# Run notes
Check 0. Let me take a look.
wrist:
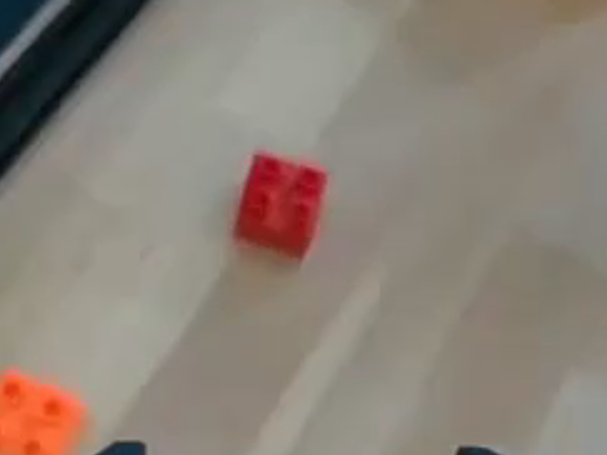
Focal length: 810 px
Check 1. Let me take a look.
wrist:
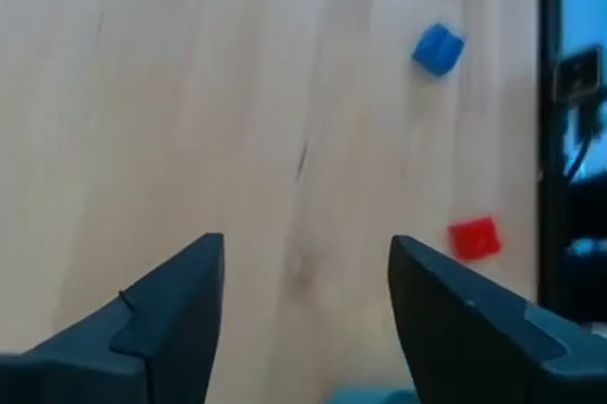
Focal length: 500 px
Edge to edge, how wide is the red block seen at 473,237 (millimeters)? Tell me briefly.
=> Probably around 39 mm.
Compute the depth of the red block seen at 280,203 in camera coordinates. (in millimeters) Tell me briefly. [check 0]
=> Maybe 332 mm.
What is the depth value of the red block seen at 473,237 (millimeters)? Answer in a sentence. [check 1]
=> Its depth is about 402 mm.
